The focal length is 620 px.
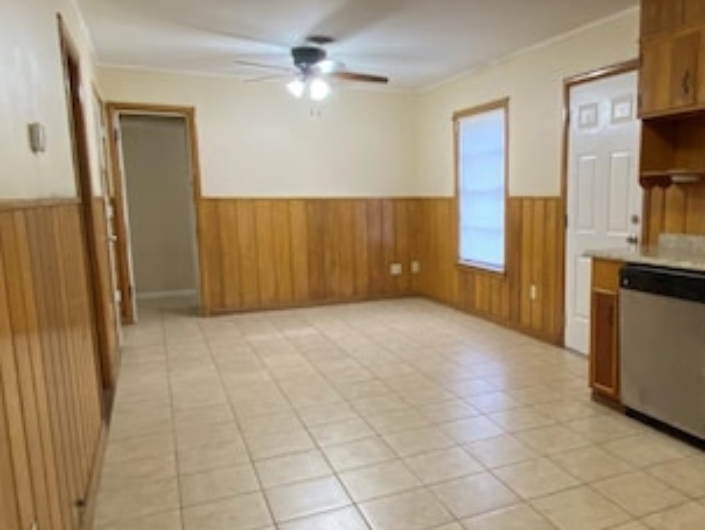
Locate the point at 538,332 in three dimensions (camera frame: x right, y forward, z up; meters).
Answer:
(1.61, 5.05, -0.58)

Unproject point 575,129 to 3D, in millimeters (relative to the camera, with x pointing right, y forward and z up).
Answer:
(1675, 4391, 1001)

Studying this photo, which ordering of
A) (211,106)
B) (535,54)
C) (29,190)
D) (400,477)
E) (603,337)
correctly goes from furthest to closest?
(211,106) > (535,54) > (603,337) > (400,477) > (29,190)

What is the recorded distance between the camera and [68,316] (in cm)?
265

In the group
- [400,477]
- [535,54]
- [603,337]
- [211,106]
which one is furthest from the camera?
[211,106]

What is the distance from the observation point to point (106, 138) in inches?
237

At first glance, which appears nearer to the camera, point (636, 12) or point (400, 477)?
point (400, 477)

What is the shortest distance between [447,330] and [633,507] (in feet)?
11.0

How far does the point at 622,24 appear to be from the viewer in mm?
3897

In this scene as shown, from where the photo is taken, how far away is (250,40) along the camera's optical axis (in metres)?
4.99

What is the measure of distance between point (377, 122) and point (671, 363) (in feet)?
16.0

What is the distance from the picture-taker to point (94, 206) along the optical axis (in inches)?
165

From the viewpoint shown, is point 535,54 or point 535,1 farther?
point 535,54

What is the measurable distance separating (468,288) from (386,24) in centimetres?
281

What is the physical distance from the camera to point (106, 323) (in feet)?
14.7

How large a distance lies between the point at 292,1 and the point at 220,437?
8.47 feet

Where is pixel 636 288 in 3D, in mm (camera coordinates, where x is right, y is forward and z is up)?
(1510, 3040, -125)

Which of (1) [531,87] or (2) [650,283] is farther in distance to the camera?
(1) [531,87]

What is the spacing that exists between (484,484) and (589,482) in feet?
1.51

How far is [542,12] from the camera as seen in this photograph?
3994mm

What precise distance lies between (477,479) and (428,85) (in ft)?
16.6

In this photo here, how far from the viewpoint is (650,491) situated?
7.82 ft

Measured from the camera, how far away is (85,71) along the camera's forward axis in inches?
181
